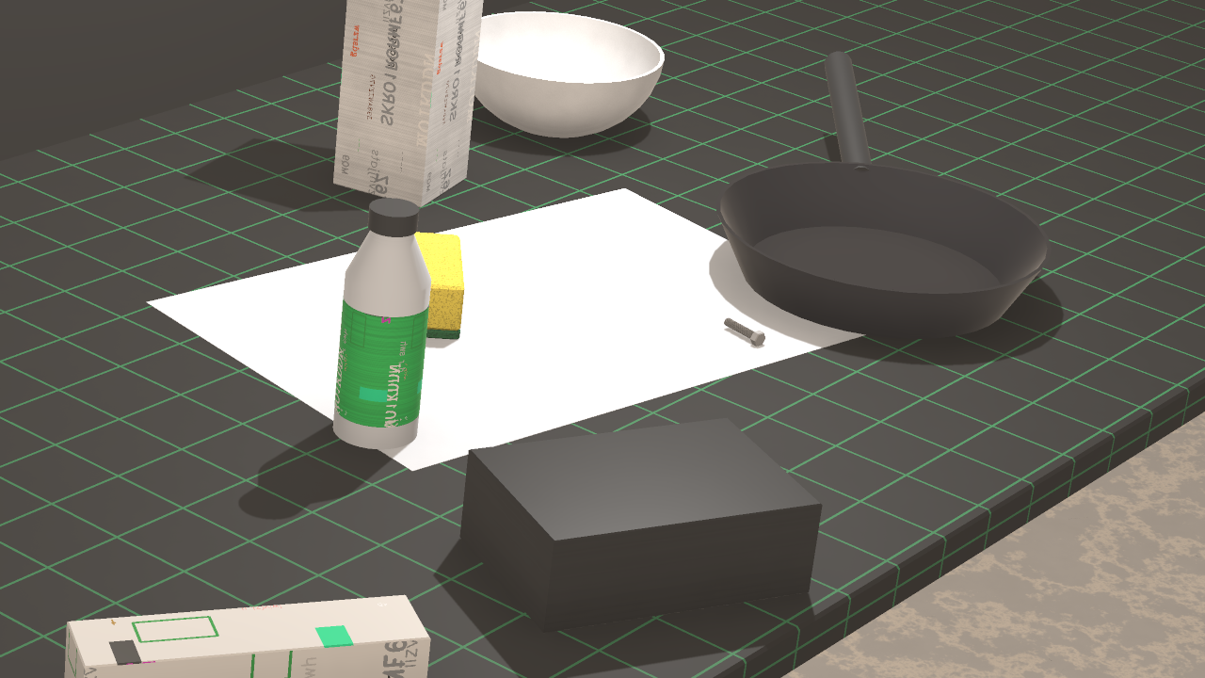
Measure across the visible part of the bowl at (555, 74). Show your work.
Actual size ≈ 13.8 cm
Edge pixels: (477, 67), (655, 84)
Size in pixels = √((655 − 477)² + (84 − 67)²) = 179 px
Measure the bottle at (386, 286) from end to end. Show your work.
Actual size ≈ 15.6 cm
Edge pixels: (373, 448), (394, 198)
Size in pixels = √((394 − 373)² + (448 − 198)²) = 251 px
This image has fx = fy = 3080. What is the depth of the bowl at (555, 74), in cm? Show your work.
Distance = focal length × actual size / size in pixels = 3080 × 13.8 / 179 = 237.5 cm
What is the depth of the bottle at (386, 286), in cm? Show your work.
Distance = focal length × actual size / size in pixels = 3080 × 15.6 / 251 = 191.4 cm
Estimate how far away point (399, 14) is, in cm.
219.4
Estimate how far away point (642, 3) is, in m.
2.734
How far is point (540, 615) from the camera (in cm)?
169.9
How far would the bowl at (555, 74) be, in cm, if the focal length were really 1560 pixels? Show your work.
Distance = focal length × actual size / size in pixels = 1560 × 13.8 / 179 = 120.3 cm
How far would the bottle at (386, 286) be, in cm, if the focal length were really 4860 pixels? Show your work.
Distance = focal length × actual size / size in pixels = 4860 × 15.6 / 251 = 302.1 cm
